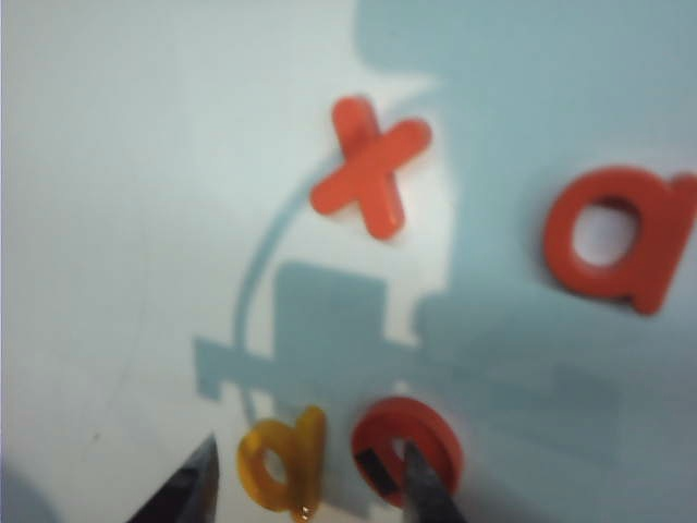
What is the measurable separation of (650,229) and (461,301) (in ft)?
0.12

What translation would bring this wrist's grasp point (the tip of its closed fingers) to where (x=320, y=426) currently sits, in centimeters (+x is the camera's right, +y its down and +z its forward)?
(0.0, 0.4, 2.7)

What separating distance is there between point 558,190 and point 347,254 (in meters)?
0.04

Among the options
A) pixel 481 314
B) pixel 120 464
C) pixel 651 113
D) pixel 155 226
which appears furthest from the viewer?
pixel 120 464

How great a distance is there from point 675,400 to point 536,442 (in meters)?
0.03

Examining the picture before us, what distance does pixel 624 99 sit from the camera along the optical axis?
79mm

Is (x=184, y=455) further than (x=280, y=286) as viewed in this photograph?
Yes

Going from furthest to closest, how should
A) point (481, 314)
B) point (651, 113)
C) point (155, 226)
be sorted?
point (155, 226) > point (481, 314) > point (651, 113)

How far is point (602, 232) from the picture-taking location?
0.09 metres

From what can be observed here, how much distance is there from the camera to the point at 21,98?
13.9cm

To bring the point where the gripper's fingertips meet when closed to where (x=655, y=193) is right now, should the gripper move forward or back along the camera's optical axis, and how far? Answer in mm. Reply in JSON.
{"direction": "back", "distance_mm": 19}

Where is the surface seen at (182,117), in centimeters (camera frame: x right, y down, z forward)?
(-4.1, -3.4, 11.7)

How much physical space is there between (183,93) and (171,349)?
0.227 ft

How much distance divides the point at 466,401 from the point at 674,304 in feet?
0.14

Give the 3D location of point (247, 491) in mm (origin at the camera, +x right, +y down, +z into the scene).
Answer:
(-29, 62, 133)

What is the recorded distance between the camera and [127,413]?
0.16 m

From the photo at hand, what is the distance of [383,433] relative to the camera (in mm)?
111

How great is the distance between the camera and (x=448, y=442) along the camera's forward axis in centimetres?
10.6

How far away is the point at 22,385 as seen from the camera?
7.01 inches

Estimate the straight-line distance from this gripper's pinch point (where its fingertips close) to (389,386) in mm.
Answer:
25

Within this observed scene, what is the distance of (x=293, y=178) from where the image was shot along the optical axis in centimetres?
10.9

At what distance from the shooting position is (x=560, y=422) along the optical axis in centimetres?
9.7

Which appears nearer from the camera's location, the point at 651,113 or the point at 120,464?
the point at 651,113

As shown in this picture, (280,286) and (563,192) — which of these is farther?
(280,286)

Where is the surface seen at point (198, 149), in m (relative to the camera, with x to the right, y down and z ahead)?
(-0.037, -0.026, 0.118)

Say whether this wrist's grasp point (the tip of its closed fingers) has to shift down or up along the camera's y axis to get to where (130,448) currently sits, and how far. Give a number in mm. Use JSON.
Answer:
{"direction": "down", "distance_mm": 23}

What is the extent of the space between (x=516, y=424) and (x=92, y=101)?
128 millimetres
